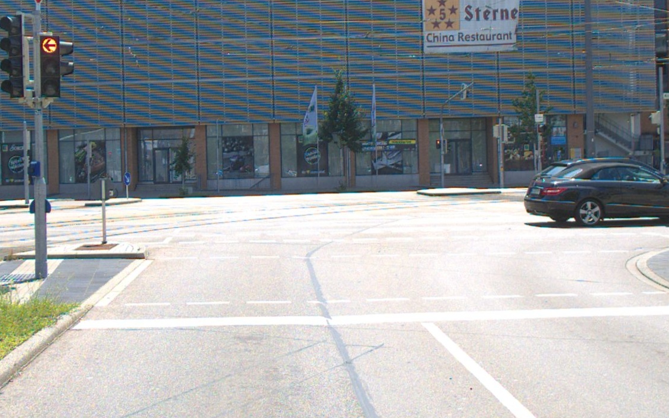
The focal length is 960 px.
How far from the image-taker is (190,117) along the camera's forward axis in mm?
68507

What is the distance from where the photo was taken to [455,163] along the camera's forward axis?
236ft

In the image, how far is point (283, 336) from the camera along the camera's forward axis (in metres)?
8.97

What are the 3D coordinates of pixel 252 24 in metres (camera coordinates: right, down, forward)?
(-5.89, -12.62, 68.45)

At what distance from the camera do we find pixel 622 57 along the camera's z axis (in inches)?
2740

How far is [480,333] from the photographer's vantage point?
9.04m

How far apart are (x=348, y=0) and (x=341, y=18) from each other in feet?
4.34

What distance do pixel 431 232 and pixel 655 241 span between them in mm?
4803

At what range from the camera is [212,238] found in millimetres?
20149

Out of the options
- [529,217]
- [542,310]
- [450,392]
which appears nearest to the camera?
[450,392]

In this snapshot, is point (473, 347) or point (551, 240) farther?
point (551, 240)

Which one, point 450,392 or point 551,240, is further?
point 551,240

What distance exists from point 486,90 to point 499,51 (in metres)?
2.81

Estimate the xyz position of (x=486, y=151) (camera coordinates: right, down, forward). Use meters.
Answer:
(11.21, -4.10, 72.06)

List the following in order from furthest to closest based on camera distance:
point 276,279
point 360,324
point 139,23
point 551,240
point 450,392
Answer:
1. point 139,23
2. point 551,240
3. point 276,279
4. point 360,324
5. point 450,392

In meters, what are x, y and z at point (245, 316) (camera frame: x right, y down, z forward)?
(-0.92, 1.06, 10.02)

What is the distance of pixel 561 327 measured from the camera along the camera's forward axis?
9.53 meters

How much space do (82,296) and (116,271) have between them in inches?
105

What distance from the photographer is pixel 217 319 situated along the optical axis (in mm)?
9797

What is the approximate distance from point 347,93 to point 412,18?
697cm

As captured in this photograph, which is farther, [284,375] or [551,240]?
[551,240]

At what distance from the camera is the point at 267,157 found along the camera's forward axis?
69436mm

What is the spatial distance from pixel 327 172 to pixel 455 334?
60671 mm
